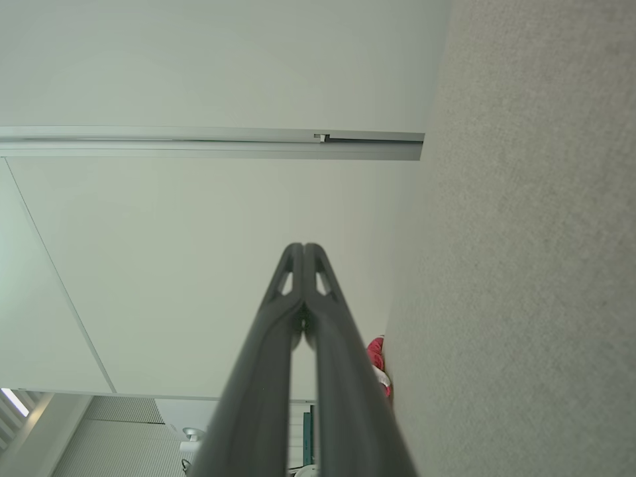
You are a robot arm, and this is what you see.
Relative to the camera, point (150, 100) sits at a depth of 66.5 centimetres.
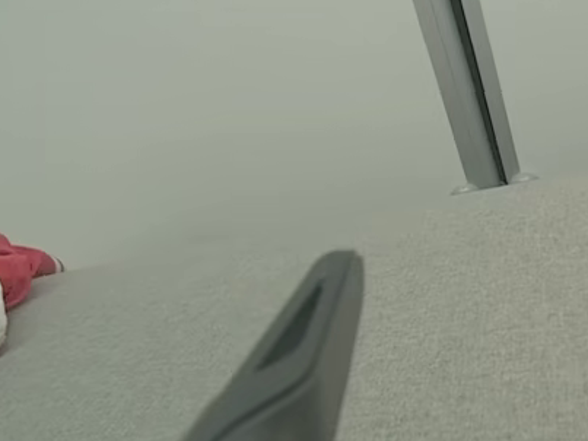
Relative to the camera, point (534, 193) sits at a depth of 44.9 centimetres.
